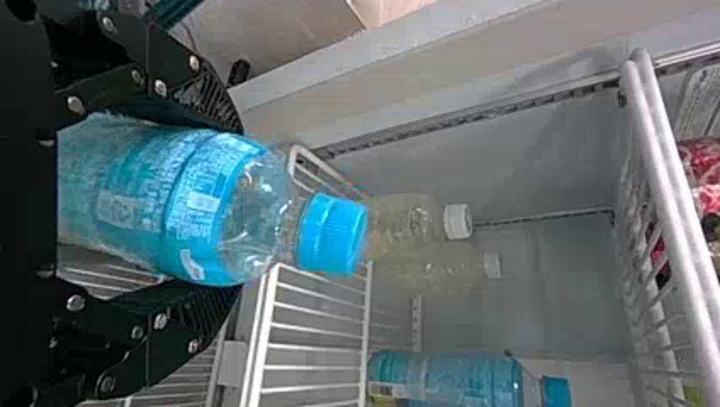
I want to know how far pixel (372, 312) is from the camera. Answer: It's 47.1 centimetres away.
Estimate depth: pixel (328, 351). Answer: The camera is 37.7 centimetres from pixel (328, 351).
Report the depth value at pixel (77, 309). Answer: It's about 9.6 centimetres away.
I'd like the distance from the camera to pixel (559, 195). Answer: The camera is 45.9 centimetres from pixel (559, 195).
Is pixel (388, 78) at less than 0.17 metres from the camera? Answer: no
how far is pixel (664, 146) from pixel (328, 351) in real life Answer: They're about 32.6 centimetres apart.
